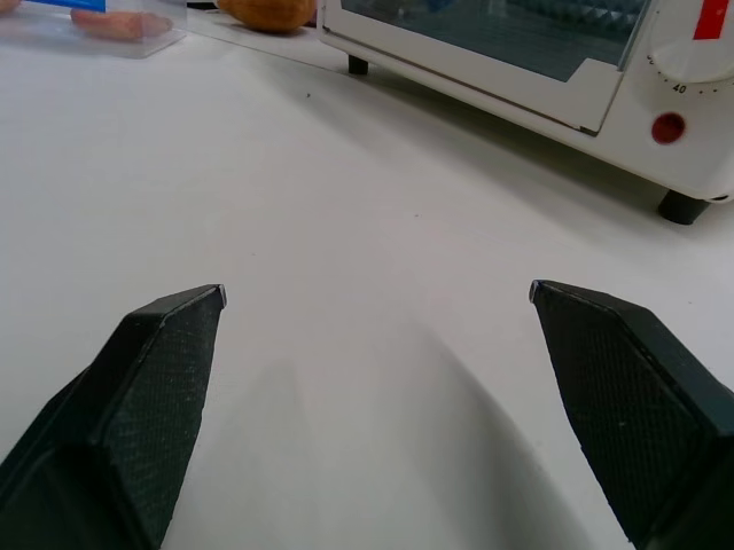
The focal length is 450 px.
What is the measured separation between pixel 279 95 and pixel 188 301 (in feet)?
0.887

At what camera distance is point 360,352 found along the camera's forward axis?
0.127 m

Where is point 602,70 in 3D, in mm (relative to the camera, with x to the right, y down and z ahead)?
(111, -94, 208)

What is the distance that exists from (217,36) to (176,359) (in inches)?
19.03

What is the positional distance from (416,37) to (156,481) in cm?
29.6

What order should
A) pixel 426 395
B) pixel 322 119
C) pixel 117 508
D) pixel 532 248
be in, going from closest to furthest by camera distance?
pixel 117 508, pixel 426 395, pixel 532 248, pixel 322 119

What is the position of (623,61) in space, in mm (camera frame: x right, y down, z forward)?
(117, -95, 201)

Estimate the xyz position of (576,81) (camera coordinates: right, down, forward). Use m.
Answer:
(0.104, -0.093, 0.218)

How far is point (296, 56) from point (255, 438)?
40.7 centimetres

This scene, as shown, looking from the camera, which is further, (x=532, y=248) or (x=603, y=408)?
(x=532, y=248)

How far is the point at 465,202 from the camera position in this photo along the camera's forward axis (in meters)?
0.214

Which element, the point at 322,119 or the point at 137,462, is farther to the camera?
the point at 322,119

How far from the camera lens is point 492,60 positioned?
0.252m

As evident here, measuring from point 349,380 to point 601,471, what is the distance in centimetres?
6.1

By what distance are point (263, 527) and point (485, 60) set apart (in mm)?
255

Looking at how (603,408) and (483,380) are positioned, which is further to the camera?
(483,380)

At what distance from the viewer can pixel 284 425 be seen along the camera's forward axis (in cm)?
10.5

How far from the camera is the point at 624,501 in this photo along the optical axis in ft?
0.228

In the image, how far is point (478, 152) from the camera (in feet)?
0.878

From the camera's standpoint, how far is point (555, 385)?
12.3 cm

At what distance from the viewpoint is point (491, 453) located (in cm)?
10.4

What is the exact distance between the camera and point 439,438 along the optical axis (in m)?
0.106

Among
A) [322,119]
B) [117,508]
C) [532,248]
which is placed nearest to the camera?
[117,508]
